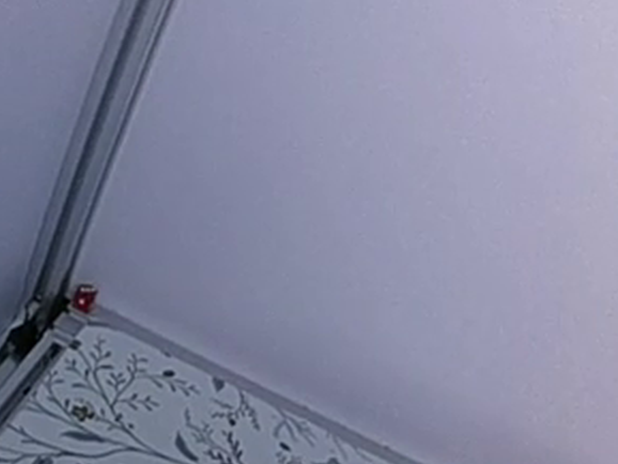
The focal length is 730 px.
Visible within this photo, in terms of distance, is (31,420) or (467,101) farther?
(467,101)

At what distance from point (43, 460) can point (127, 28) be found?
298 mm

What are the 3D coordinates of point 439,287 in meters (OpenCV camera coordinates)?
(0.102, 0.041, 0.562)

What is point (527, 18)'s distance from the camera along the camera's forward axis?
1.602 feet

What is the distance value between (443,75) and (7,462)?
38.6cm

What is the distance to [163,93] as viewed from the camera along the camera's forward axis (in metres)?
0.529

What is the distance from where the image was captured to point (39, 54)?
1.268 feet

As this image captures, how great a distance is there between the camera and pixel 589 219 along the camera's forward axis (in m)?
0.532

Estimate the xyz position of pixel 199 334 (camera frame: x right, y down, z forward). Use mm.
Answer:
(-90, 85, 595)

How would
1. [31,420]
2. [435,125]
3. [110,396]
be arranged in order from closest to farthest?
[31,420] < [110,396] < [435,125]

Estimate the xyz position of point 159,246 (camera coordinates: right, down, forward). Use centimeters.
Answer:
(-11.9, 1.1, 57.1)

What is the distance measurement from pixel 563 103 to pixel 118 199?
0.345 m

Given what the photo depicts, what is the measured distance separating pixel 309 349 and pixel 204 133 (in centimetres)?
19.3

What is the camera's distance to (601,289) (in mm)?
549

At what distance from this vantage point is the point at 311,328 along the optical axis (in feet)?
1.915

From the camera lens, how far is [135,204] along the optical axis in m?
0.561

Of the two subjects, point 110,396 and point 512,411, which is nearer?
point 110,396

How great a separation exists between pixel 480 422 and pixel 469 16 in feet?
1.075

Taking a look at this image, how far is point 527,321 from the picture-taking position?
564 millimetres

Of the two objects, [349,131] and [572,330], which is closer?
[349,131]

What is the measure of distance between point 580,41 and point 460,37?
87 millimetres

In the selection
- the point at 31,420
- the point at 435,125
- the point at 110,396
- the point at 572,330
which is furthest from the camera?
the point at 572,330

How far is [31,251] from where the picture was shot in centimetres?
54.0
